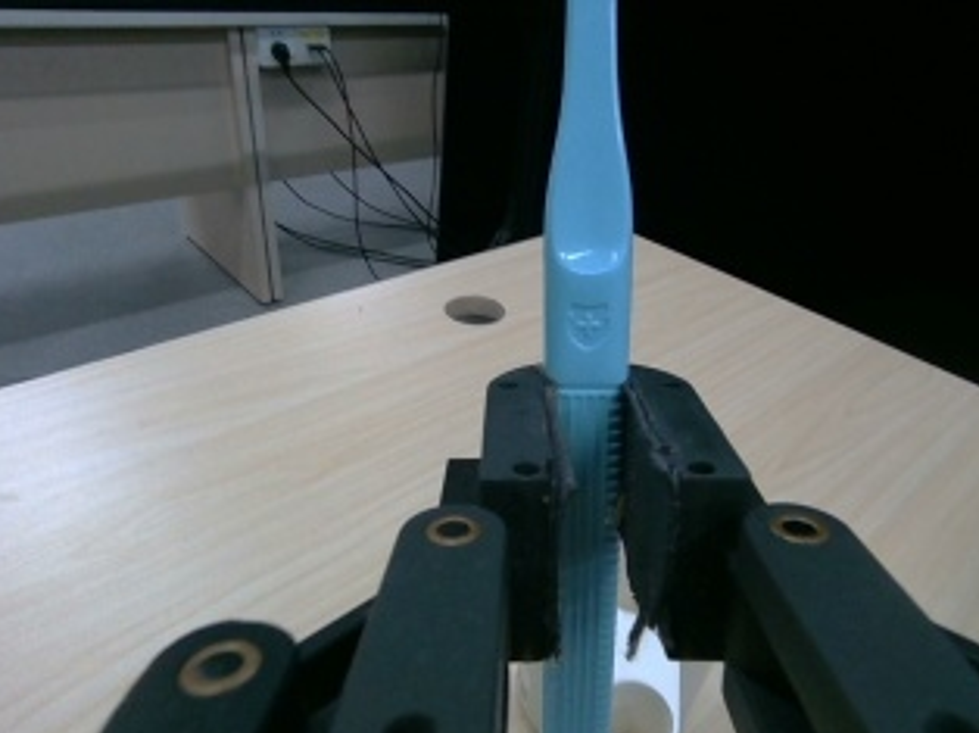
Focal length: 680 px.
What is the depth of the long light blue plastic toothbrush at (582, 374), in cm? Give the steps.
Actual size ≈ 1.1 cm
Edges: (546, 374), (624, 374)
Size in pixels = 624 - 546 = 78 px
Depth = focal length · actual size / size in pixels = 680 · 1.1 / 78 = 9.6 cm
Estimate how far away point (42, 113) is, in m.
1.17
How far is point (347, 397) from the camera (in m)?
0.43
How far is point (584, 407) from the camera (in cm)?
9.8
